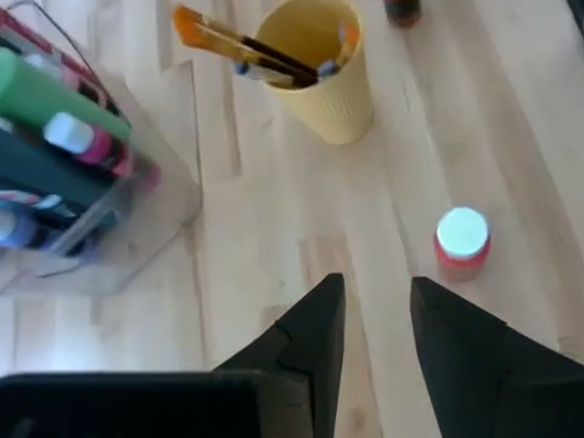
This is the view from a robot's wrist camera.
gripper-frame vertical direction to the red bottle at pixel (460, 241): down
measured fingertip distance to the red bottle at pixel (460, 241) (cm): 11.7
